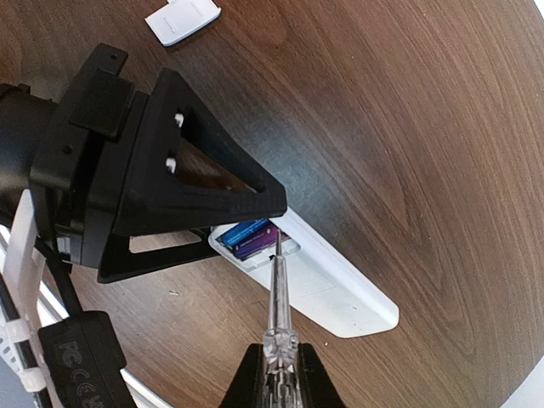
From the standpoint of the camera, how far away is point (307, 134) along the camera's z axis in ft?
0.668

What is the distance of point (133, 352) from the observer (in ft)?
0.654

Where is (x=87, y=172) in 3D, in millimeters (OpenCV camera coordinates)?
(-58, -9, 75)

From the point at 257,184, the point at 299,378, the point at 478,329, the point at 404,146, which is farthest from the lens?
the point at 478,329

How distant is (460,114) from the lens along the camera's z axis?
227 millimetres

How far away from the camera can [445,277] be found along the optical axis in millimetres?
244

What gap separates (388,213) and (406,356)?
15.9 cm

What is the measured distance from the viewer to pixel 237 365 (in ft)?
0.709

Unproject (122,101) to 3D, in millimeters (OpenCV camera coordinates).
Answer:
(-49, -32, 80)

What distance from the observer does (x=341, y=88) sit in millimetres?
204

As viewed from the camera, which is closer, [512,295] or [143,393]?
[143,393]

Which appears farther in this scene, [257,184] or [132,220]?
[257,184]

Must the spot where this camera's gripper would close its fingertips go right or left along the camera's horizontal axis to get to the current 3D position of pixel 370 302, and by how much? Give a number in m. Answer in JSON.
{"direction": "right", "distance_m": 0.054}

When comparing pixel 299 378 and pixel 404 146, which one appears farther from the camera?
pixel 404 146

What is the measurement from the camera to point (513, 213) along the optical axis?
10.13 inches

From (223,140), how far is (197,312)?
5.68 inches

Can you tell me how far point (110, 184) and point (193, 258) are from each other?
9.5cm

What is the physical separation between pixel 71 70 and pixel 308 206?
21.2cm

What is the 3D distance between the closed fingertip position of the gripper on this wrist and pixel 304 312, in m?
0.093

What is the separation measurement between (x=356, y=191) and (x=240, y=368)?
16.9cm

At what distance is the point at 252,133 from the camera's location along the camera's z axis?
0.197 m

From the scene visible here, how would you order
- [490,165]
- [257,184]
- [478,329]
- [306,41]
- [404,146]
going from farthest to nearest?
[478,329], [490,165], [404,146], [306,41], [257,184]

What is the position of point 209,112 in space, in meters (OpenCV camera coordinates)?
(-0.028, -0.038, 0.116)

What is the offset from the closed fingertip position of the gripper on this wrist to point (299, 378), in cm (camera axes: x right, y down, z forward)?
(0.5, -0.6, -2.4)

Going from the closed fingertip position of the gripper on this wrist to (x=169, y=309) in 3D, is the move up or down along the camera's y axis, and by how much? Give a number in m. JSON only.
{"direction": "down", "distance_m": 0.028}

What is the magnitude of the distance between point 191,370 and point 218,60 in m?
0.246

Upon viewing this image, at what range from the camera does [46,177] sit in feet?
0.192
